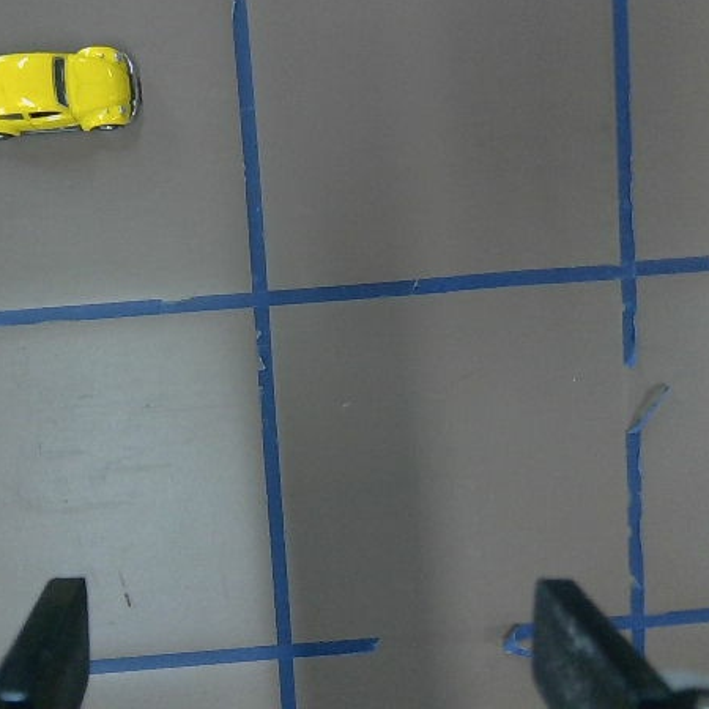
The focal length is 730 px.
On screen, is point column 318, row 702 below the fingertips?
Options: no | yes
yes

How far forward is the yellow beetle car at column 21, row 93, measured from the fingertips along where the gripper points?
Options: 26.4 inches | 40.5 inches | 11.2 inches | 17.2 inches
11.2 inches

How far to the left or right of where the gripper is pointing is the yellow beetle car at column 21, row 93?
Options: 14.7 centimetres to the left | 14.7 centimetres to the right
14.7 centimetres to the left

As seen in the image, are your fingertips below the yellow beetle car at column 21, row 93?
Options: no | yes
yes

